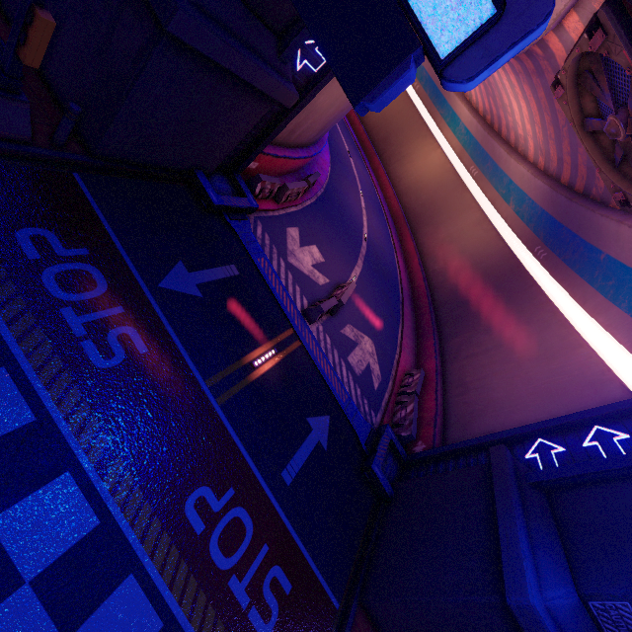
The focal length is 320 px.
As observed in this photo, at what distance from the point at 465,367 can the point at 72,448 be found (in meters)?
16.9

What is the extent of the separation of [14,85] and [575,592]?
13701 mm

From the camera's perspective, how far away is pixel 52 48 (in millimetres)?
6996

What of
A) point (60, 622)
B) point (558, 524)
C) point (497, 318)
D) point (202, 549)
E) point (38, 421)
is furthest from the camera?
point (497, 318)

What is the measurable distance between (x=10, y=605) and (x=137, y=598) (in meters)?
1.54

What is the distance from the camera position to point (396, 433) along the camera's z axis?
12.5 metres

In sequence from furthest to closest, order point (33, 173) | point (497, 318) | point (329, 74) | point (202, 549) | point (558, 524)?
1. point (497, 318)
2. point (329, 74)
3. point (558, 524)
4. point (33, 173)
5. point (202, 549)

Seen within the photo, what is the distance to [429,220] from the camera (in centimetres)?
3209

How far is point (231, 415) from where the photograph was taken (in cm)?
742

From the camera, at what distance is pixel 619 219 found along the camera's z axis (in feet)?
44.2

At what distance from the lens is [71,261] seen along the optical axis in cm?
617

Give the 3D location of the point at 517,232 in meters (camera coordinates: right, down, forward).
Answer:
(14.74, -6.09, 23.06)

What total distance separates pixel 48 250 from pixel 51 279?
64cm

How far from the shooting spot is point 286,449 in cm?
826

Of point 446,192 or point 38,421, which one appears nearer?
point 38,421

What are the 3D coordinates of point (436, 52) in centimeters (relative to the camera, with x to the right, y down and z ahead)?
(111, -241, 290)

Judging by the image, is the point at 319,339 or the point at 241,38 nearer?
the point at 241,38

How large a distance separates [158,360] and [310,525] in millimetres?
5381

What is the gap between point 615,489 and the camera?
7152 millimetres

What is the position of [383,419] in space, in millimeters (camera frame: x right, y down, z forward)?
(2741, 4182, 12805)

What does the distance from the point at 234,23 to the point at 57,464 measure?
28.5 feet

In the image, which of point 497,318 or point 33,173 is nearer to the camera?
point 33,173

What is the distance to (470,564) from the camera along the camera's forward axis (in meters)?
6.93
